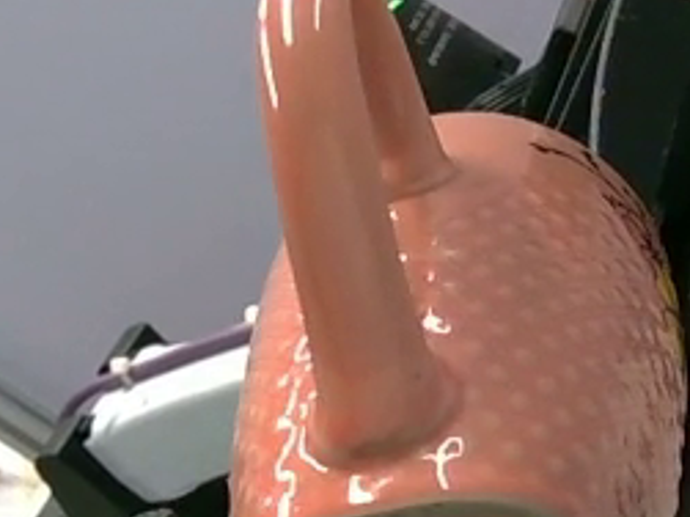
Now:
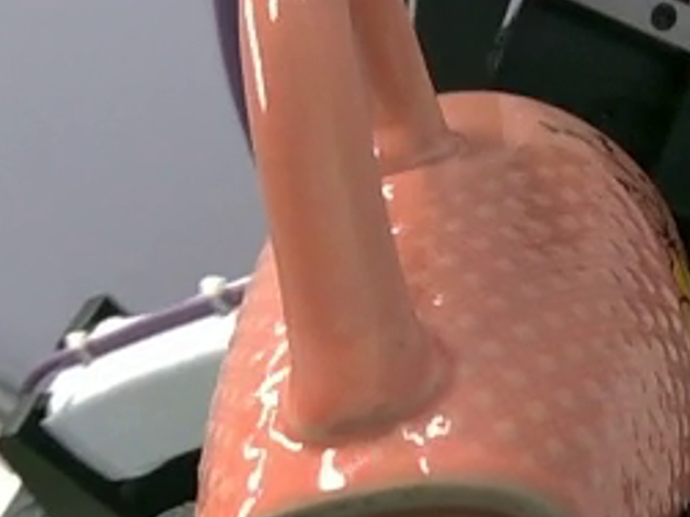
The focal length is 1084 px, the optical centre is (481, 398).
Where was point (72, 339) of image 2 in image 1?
[115, 364]
